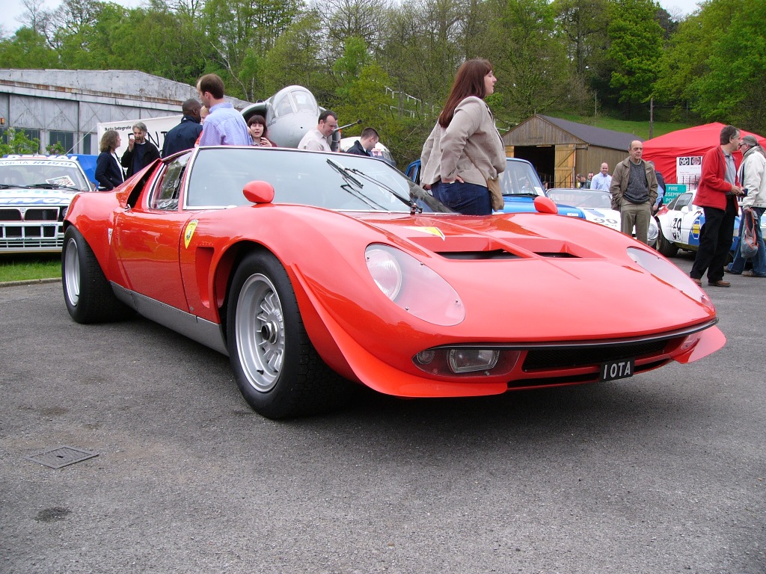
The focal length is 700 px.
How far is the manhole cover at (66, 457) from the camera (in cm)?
235.9
